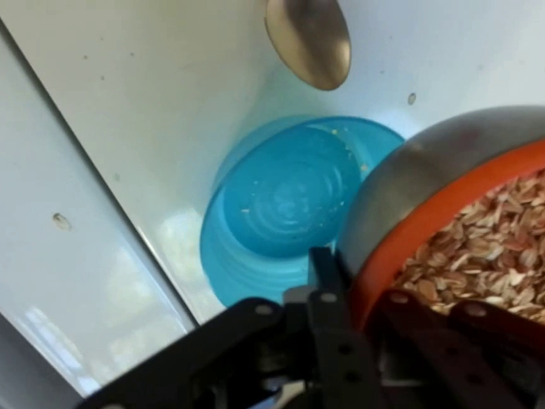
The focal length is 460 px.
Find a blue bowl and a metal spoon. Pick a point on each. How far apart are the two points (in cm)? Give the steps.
Blue bowl: pixel (290, 177), depth ≈ 25.5 cm
Metal spoon: pixel (307, 29), depth ≈ 20.7 cm
Offset across the image ≈ 6.1 cm
Depth offset = 25.5 − 20.7 = 4.8 cm
Total distance = √(offset across the image² + depth offset²) = √(6.1² + 4.8²) = 7.8 cm
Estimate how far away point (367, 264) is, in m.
0.131
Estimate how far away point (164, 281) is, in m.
0.278
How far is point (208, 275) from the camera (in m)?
0.246
